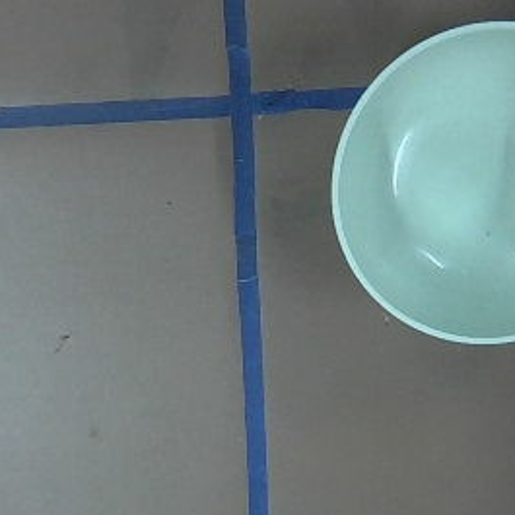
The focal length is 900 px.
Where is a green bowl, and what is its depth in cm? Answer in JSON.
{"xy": [496, 160], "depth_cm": 42.6}
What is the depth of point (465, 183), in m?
0.430
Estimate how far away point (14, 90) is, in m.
0.429
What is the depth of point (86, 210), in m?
0.440
